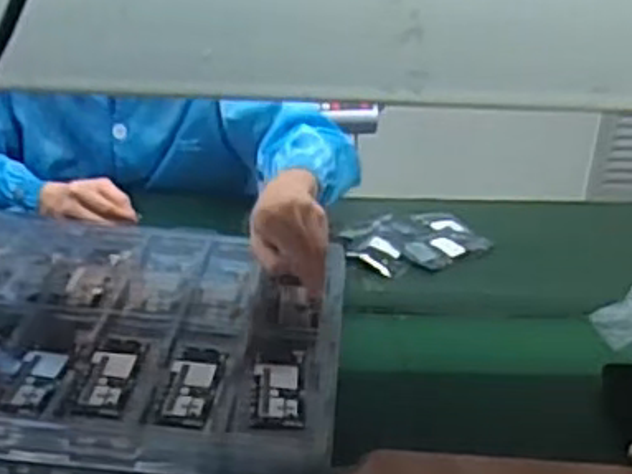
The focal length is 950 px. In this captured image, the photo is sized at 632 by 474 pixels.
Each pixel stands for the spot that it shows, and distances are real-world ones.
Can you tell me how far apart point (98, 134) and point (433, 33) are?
113.4 cm

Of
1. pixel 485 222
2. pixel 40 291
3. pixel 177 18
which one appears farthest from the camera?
pixel 485 222

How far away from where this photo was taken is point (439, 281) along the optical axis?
1.180 m

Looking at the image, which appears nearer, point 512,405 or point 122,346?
point 122,346

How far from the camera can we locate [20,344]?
0.836 metres

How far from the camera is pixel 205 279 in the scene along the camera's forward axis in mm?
995

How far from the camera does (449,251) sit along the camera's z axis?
1235 mm

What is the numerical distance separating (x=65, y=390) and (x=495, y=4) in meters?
0.558

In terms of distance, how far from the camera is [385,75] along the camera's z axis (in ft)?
1.073

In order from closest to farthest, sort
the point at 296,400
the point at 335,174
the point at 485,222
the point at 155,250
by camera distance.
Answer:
the point at 296,400 < the point at 155,250 < the point at 335,174 < the point at 485,222

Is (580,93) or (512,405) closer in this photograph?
(580,93)

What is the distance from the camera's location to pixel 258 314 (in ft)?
3.045

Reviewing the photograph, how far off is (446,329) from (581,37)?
0.729m

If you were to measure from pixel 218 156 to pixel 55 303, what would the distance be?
0.521 meters

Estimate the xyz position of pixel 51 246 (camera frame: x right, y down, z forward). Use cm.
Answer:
(-29.2, 1.1, 103.3)

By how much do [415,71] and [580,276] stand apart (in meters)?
0.943

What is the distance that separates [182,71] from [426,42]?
0.272 feet

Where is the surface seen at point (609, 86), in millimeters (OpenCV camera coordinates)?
(102, -52, 337)

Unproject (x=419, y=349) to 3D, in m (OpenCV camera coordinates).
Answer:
(0.108, 0.117, 0.987)

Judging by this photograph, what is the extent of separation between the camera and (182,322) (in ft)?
2.932

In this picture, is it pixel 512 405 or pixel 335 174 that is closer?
pixel 512 405

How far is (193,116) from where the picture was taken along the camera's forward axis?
1348 mm

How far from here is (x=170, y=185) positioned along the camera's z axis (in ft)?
4.557
